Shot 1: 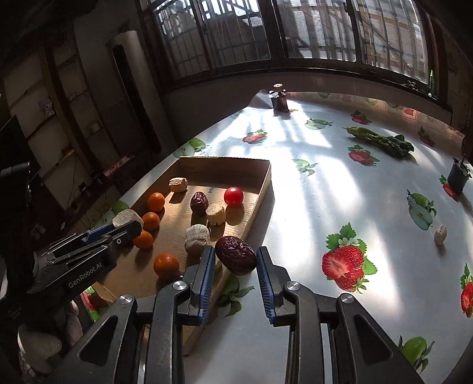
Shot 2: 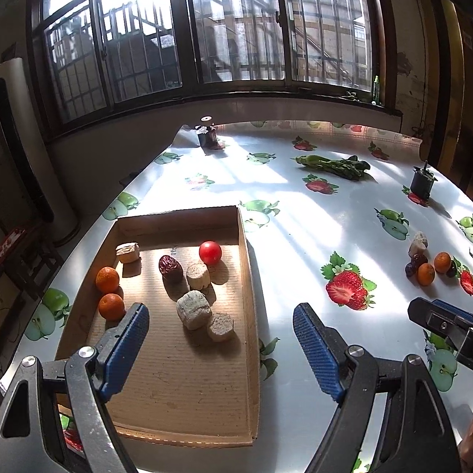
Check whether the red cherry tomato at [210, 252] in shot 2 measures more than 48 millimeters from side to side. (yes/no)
No
